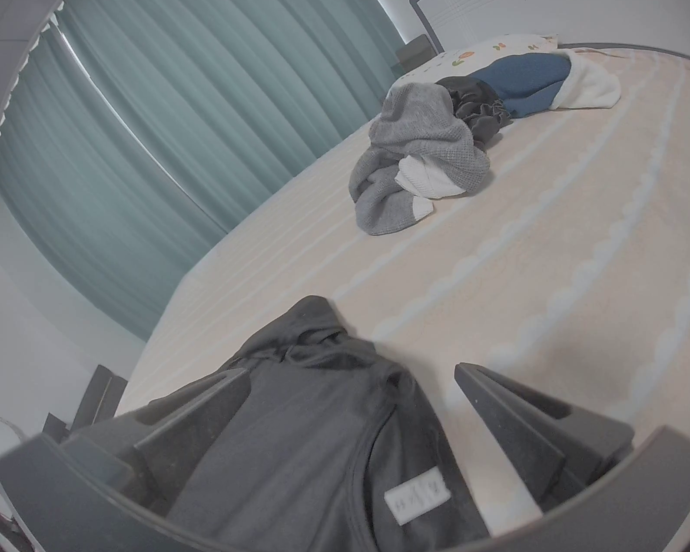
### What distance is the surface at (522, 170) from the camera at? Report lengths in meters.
0.197

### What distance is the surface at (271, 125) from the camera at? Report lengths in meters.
1.114

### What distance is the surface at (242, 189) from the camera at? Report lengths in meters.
1.295

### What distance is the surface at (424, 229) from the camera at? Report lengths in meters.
0.238

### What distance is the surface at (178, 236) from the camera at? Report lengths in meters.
1.354

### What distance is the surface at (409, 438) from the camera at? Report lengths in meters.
0.118

